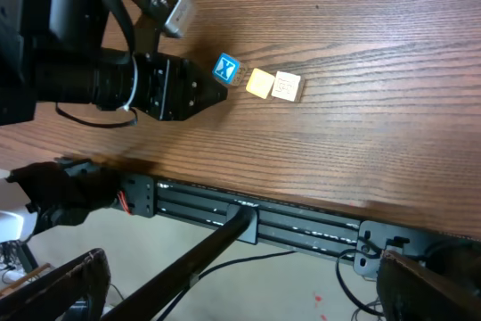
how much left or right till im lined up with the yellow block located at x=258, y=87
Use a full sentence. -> The left-right offset of the yellow block located at x=258, y=87 with respect to the end effector is 19 millimetres to the right.
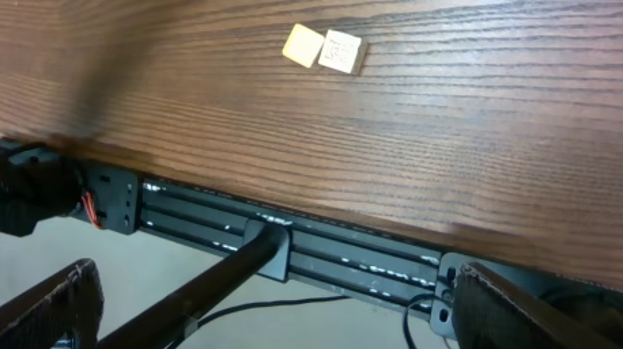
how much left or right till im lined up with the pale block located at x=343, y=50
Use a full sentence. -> The left-right offset of the pale block located at x=343, y=50 with respect to the end effector is 55 millimetres to the right.
